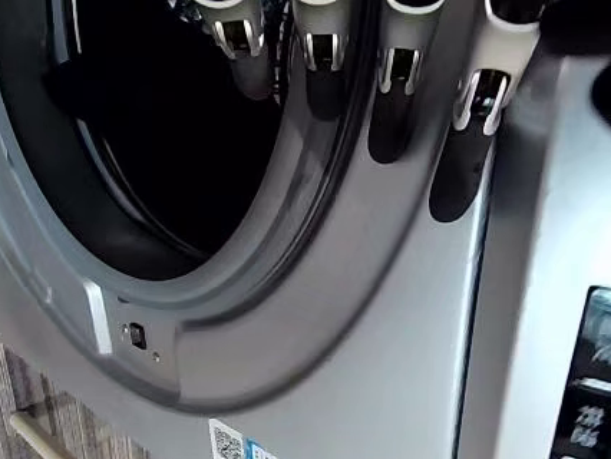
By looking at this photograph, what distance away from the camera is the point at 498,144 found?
0.11m

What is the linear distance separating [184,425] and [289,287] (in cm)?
13.4

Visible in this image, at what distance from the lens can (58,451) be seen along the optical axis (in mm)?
589

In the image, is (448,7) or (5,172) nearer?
(448,7)

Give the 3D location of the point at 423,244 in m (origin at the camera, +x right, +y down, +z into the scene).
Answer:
(0.037, 0.005, 0.132)

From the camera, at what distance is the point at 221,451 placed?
234 mm

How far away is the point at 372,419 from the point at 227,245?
99mm

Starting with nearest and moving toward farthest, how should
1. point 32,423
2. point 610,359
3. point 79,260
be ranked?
point 610,359
point 79,260
point 32,423

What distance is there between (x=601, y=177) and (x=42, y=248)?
0.35 metres

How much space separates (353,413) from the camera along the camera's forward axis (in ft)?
0.54

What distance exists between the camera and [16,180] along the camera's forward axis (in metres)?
0.34

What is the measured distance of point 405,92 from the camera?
115mm

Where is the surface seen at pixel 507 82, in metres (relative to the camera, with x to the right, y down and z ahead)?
(0.038, -0.027, 0.080)

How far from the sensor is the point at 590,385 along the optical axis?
100mm

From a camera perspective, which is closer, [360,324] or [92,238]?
[360,324]

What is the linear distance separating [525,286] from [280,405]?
0.13 meters

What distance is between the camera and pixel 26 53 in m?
0.34

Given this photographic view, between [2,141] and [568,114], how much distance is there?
1.211 feet

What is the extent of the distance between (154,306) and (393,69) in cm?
20.7

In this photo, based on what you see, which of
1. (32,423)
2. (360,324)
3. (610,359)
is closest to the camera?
(610,359)

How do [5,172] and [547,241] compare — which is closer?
[547,241]

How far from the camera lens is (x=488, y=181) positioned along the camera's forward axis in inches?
4.45

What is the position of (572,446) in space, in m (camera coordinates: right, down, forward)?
(0.072, 0.058, 0.104)
